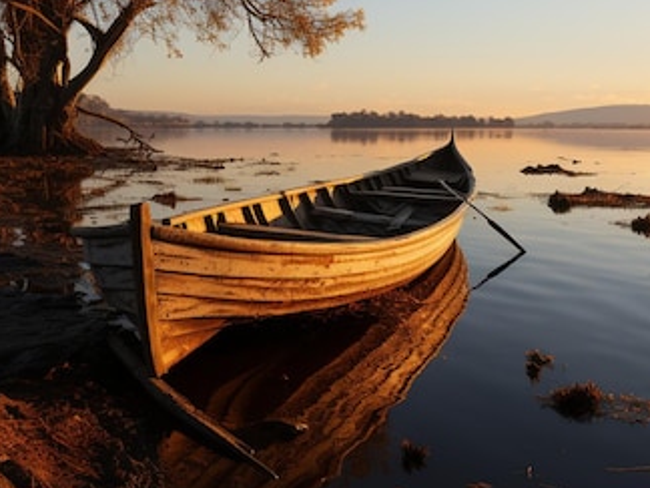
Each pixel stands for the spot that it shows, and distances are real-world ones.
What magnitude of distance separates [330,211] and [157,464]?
7.48 m

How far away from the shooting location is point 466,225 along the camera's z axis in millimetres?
18307

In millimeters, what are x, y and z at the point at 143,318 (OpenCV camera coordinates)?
(-1672, 676, 5928)

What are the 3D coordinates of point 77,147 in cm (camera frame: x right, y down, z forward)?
(-1237, -487, 3163)

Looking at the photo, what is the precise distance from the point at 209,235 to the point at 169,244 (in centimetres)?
39

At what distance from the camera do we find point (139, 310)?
594 centimetres

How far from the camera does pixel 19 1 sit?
75.9 feet

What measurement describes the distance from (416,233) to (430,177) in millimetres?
9165

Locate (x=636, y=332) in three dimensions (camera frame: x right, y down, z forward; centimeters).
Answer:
(457, 128, 909)

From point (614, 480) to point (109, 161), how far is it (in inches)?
1209

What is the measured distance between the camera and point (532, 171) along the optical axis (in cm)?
3511

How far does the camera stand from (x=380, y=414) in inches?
253

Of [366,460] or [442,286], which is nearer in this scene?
[366,460]

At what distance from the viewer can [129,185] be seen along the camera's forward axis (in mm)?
24011

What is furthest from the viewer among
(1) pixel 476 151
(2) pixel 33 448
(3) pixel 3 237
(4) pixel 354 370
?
(1) pixel 476 151

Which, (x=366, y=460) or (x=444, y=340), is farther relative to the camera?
(x=444, y=340)

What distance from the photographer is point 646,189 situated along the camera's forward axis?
2730 centimetres

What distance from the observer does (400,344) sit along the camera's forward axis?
27.8 feet

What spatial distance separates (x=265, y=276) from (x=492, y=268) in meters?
7.54

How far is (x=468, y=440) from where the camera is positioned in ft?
19.5

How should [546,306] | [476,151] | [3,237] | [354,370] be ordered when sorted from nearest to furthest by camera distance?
[354,370] → [546,306] → [3,237] → [476,151]

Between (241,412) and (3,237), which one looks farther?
(3,237)

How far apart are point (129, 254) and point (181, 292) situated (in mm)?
641
